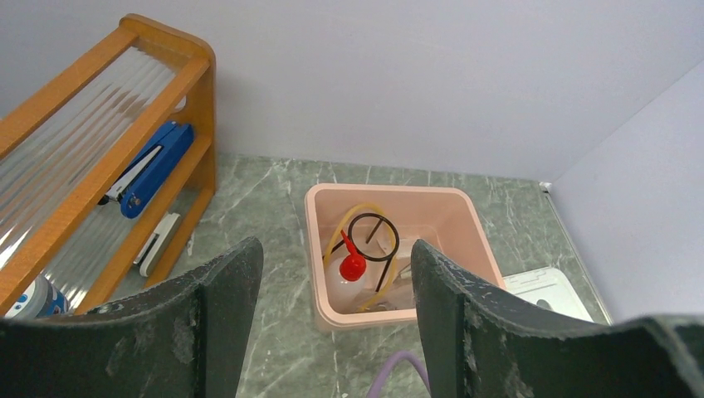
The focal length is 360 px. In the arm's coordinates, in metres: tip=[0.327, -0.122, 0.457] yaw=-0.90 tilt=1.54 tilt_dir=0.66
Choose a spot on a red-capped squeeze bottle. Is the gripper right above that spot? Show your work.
Red-capped squeeze bottle: at (345, 273)
Where the gripper would land: below the picture
Error right in the picture ≈ 0.093 m
Error up in the picture ≈ 0.147 m
Picture right, in the arm's axes = (cos(yaw), sin(yaw)) = (cos(-0.90), sin(-0.90)) = (0.622, -0.783)
Picture up, in the arm's axes = (-sin(yaw), cos(yaw)) = (0.783, 0.622)
Move = error right * picture right + error up * picture up = 0.093 * (0.622, -0.783) + 0.147 * (0.783, 0.622) = (0.173, 0.019) m
Goal = tip + move = (0.327, -0.122) + (0.173, 0.019) = (0.500, -0.103) m
Length of the move = sqrt(0.173^2 + 0.019^2) = 0.174 m
Lined up (within 0.02 m)? 0.174 >= 0.02, so no
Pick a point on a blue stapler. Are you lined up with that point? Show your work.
Blue stapler: at (143, 177)
Where the gripper would land: below the picture
Error right in the picture ≈ -0.178 m
Error up in the picture ≈ 0.200 m
Picture right, in the arm's axes = (cos(yaw), sin(yaw)) = (cos(-0.90), sin(-0.90)) = (0.622, -0.783)
Picture up, in the arm's axes = (-sin(yaw), cos(yaw)) = (0.783, 0.622)
Move = error right * picture right + error up * picture up = -0.178 * (0.622, -0.783) + 0.200 * (0.783, 0.622) = (0.046, 0.264) m
Goal = tip + move = (0.327, -0.122) + (0.046, 0.264) = (0.373, 0.142) m
Length of the move = sqrt(0.046^2 + 0.264^2) = 0.268 m
Lined up (within 0.02 m)? 0.268 >= 0.02, so no
